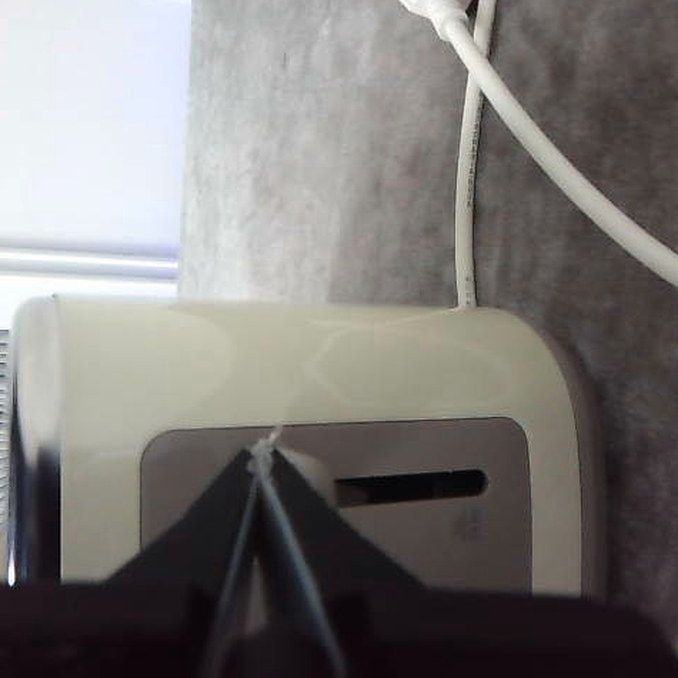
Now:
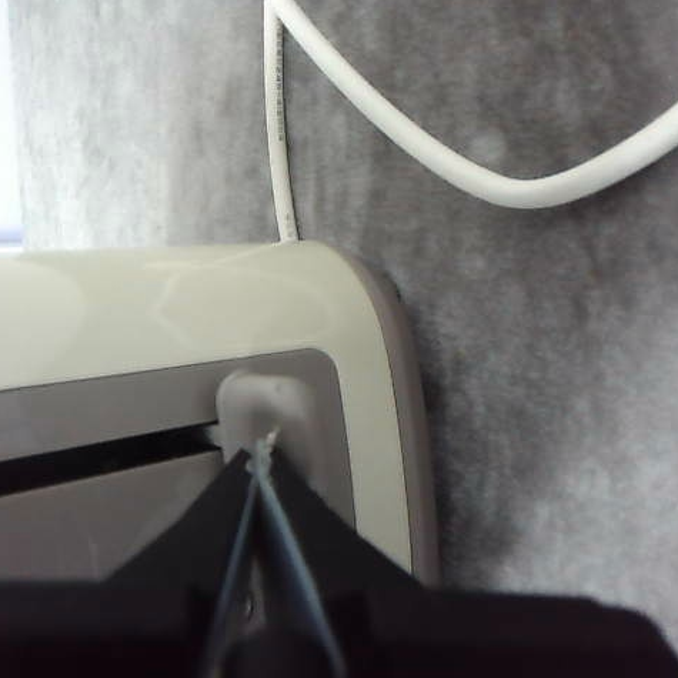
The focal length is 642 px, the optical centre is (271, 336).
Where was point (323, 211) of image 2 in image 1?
[507, 279]
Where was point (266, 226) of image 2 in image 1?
[441, 282]
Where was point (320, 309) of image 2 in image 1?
[508, 376]
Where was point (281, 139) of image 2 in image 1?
[469, 205]
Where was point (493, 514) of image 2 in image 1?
[667, 599]
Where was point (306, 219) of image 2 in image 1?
[486, 282]
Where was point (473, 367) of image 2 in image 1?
[660, 452]
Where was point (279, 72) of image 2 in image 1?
[474, 143]
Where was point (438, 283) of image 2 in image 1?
[631, 365]
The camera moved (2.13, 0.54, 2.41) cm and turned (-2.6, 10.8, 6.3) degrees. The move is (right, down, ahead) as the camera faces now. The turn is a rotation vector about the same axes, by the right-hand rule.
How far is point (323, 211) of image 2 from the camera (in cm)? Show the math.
Same point in image 1: (507, 279)
Lens distortion: small
Corrected for the turn = (507, 279) rotated by (2.6, -10.8, -6.3) degrees = (369, 235)
Parallax in x = 369 − 323 = 46 px
Pixels from centre = 369 − 271 = 98 px
Depth = (focal length × move right − pixels from centre × move ahead) / parallax = (642 × 2.13 − 98 × 2.41) / 46 = (1367.46 − 236.18) / 46 = 1131.28 / 46 = 24.6 cm
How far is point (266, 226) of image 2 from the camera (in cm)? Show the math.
Same point in image 1: (441, 282)
Lens distortion: small
Corrected for the turn = (441, 282) rotated by (2.6, -10.8, -6.3) degrees = (309, 243)
Parallax in x = 309 − 266 = 43 px
Pixels from centre = 309 − 271 = 38 px
Depth = (focal length × move right − pixels from centre × move ahead) / parallax = (642 × 2.13 − 38 × 2.41) / 43 = (1367.46 − 91.58) / 43 = 1275.88 / 43 = 29.7 cm
